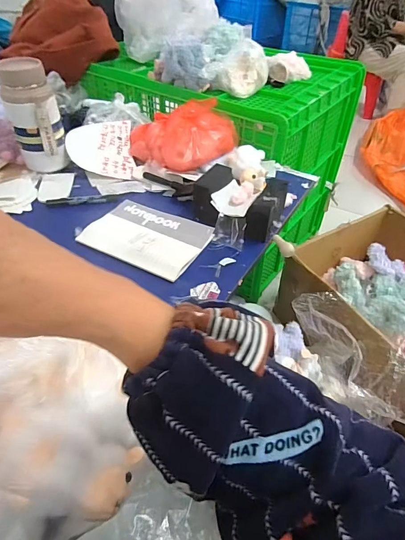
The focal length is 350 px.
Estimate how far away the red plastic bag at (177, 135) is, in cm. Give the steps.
Opposite edges: (133, 157), (231, 120)
Real size ~ 23.2 cm
Size in the image = sqrt((231 - 133)**2 + (157 - 120)**2) = 105 px
Depth = focal length * real size / size in the image = 350 * 23.2 / 105 = 77.3 cm
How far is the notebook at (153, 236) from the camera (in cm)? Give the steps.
Opposite edges: (75, 240), (213, 229)
Real size ~ 24.3 cm
Size in the image = sqrt((213 - 75)**2 + (240 - 229)**2) = 138 px
Depth = focal length * real size / size in the image = 350 * 24.3 / 138 = 61.6 cm
